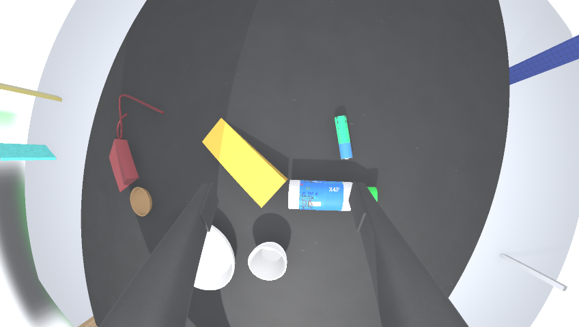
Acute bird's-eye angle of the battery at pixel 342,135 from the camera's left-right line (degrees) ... 82 deg
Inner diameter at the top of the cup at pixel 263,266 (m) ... 0.055 meters
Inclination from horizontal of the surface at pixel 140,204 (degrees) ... 0 deg
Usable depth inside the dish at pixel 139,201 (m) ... 0.009 meters
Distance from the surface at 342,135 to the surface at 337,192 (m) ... 0.086 meters
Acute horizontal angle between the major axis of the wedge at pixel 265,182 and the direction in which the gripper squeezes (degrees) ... 42 deg
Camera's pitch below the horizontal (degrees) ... 85 deg
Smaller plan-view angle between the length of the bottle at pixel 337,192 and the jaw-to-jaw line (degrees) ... 3 deg
